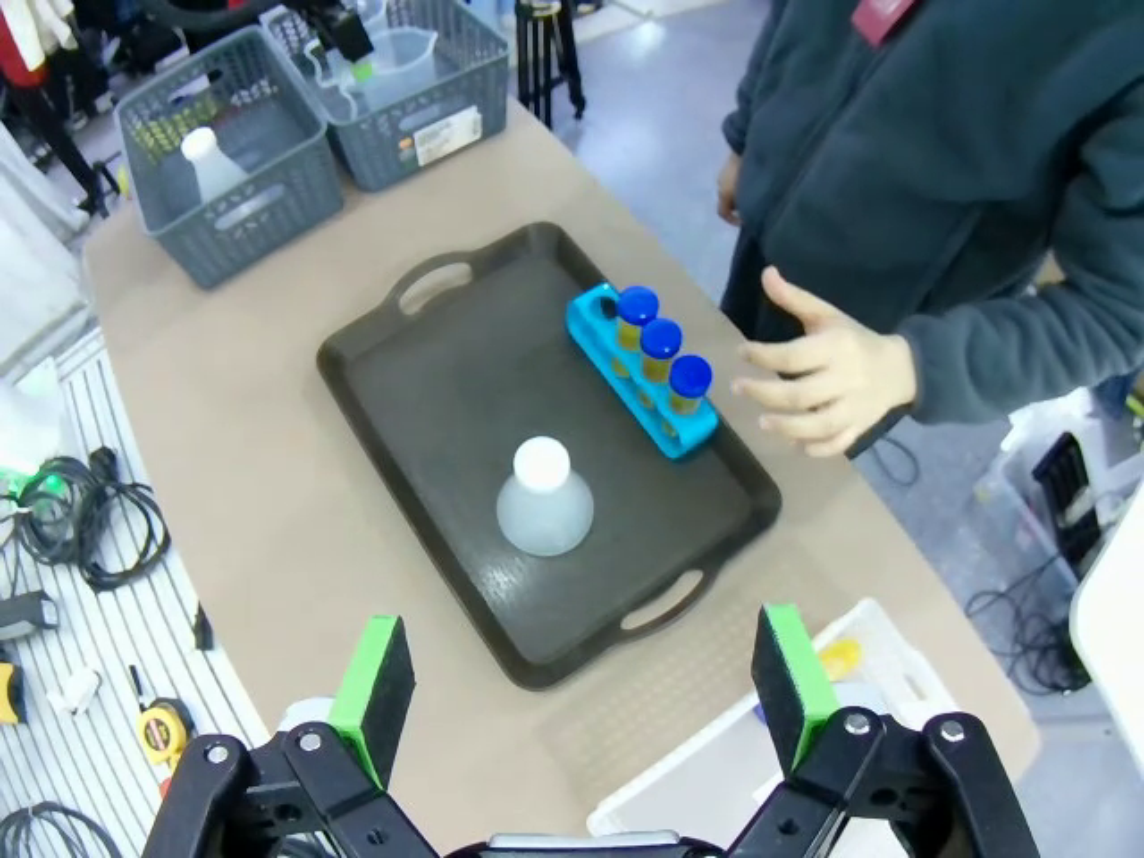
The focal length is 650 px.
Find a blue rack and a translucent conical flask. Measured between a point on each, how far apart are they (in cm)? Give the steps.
Blue rack: at (642, 379), depth ≈ 55.9 cm
Translucent conical flask: at (544, 499), depth ≈ 48.2 cm
Gap in the image plane ≈ 12.6 cm
Depth gap = 55.9 - 48.2 = 7.7 cm
Total distance = sqrt(gap in the image plane^2 + depth gap^2) = sqrt(12.6^2 + 7.7^2) = 14.8 cm
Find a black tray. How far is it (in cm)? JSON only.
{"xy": [431, 394], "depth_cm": 61.1}
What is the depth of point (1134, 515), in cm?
57.9
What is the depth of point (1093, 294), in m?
0.38
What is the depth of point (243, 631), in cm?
53.1
